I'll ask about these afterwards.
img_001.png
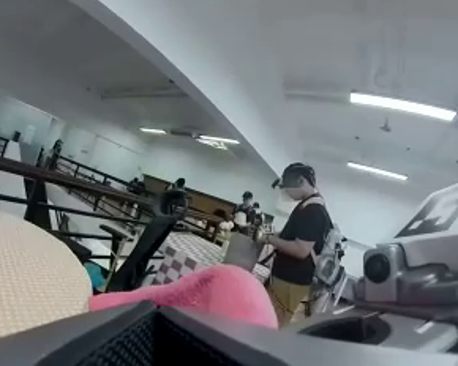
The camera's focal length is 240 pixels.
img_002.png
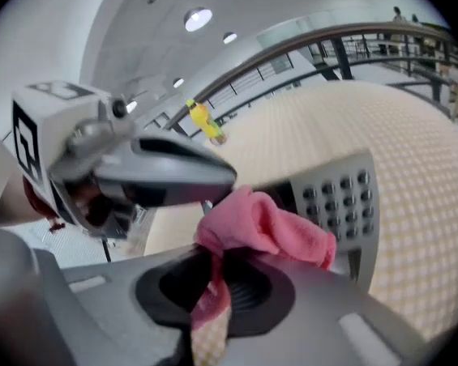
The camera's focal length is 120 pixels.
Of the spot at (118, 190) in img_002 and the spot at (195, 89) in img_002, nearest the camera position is the spot at (118, 190) in img_002.
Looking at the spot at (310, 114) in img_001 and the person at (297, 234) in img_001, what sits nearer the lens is the person at (297, 234) in img_001.
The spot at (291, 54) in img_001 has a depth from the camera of 11.9 feet.
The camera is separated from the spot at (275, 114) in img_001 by 15.3 feet.
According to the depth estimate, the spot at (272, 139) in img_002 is 1.1 feet from the camera.
